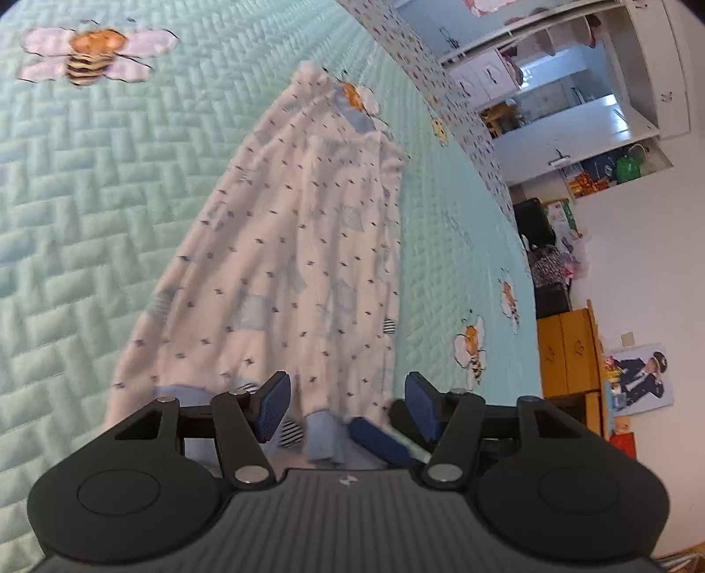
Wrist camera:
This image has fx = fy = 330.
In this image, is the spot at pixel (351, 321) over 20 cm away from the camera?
yes

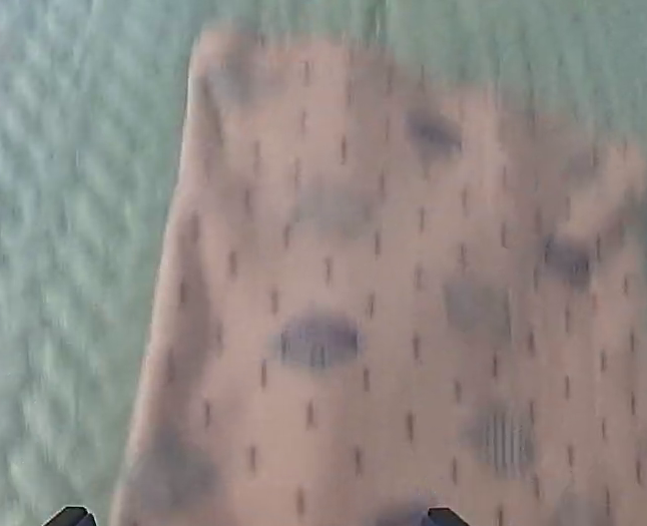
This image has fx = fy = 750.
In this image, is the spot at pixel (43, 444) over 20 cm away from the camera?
yes

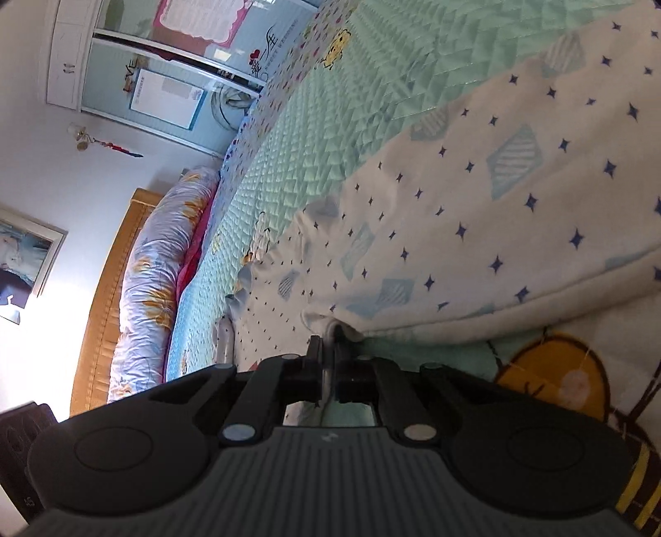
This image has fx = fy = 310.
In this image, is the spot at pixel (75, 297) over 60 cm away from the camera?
yes

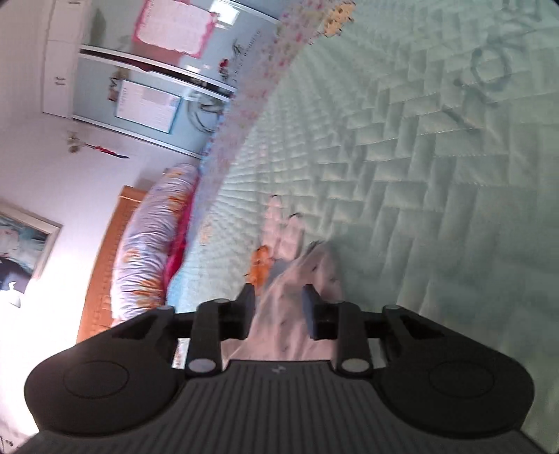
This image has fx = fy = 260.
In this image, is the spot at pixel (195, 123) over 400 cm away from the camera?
no

